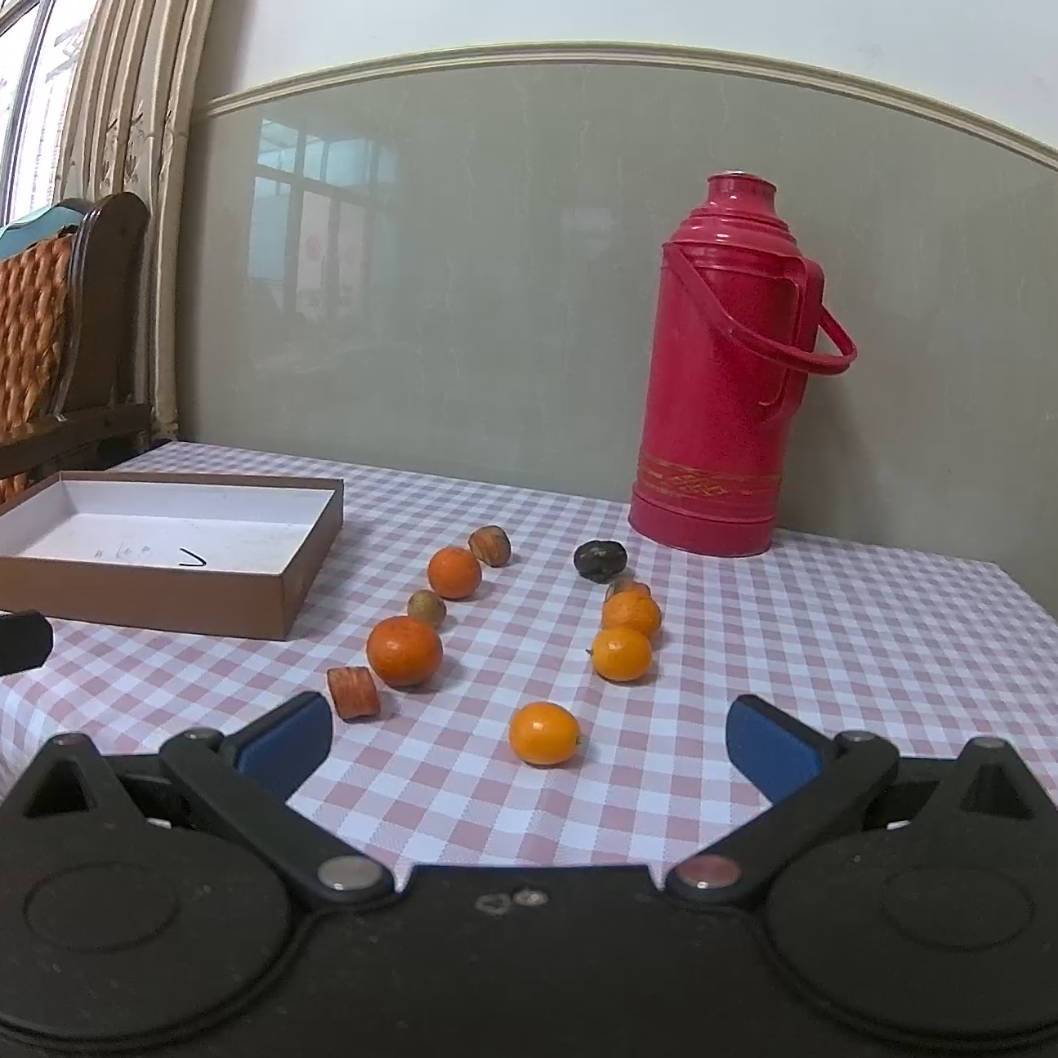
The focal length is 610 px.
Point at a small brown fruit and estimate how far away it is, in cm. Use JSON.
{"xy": [426, 599], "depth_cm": 38.1}
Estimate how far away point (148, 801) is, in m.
0.075
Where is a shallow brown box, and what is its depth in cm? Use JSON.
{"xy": [176, 529], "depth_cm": 49.2}
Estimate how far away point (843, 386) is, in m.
0.603
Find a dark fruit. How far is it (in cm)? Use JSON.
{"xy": [598, 562], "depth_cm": 47.3}
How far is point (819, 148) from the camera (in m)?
0.515
